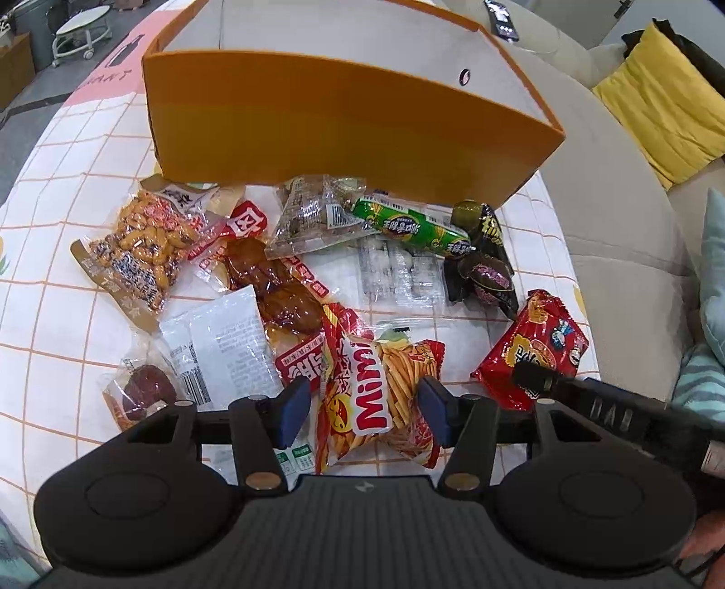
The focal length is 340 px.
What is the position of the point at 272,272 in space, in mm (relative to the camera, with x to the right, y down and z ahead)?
(-57, -19, 204)

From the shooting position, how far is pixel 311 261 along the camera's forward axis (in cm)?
23.0

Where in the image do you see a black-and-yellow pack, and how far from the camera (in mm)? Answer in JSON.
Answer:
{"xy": [485, 267], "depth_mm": 231}

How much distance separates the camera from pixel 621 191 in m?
0.456

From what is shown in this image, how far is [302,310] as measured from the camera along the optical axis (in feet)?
0.658

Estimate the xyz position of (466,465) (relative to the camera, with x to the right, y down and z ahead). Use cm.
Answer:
(2.3, 3.6, 6.6)

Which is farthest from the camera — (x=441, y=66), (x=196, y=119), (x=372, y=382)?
(x=441, y=66)

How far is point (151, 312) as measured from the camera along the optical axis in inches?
6.99

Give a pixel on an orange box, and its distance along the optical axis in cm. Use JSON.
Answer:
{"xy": [344, 122], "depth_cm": 19.1}

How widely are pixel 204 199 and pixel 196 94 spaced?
73 millimetres

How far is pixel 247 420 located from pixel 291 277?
135mm

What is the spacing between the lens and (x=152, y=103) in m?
0.148

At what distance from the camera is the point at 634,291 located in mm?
362

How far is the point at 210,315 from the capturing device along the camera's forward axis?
0.175 metres

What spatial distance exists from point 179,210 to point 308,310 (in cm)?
11.3

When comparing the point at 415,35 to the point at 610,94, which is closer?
the point at 415,35

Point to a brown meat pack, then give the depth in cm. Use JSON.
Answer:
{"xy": [271, 285], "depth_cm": 20.1}

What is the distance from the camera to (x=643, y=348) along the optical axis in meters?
0.322

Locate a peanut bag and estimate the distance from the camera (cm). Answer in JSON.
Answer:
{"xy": [135, 253], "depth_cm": 17.3}

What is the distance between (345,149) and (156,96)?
0.132 meters

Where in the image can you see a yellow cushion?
[666,108]

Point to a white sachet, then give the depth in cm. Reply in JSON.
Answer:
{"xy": [217, 344], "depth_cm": 17.0}

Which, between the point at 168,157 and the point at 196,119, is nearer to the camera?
the point at 196,119
